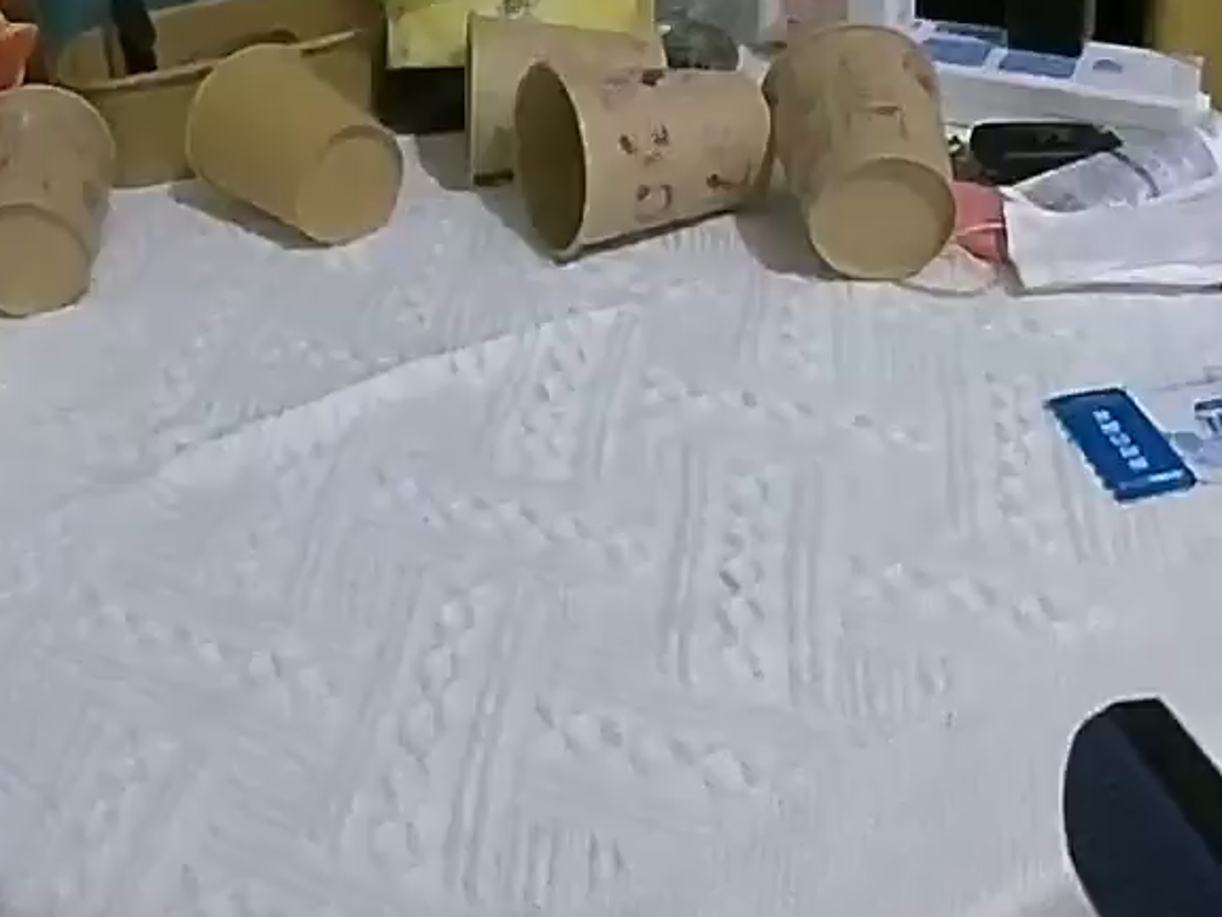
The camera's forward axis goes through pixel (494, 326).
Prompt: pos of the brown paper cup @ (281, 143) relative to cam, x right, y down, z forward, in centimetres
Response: (-9.8, -7.6, 52.9)

